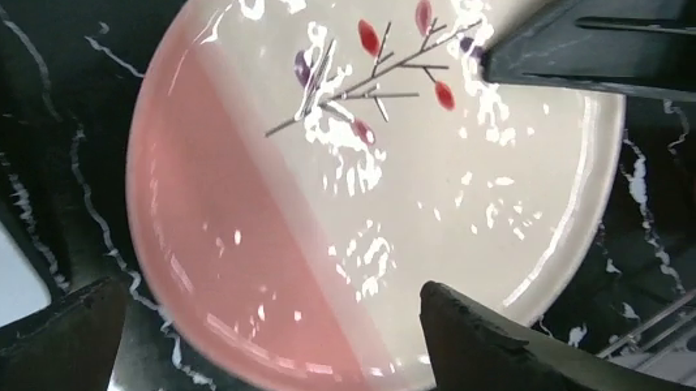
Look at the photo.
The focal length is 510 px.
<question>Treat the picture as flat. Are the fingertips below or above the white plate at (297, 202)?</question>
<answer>Below.</answer>
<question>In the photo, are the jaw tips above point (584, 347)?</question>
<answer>Yes.</answer>
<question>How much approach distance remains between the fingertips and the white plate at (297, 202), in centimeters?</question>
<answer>6.0 centimeters.</answer>
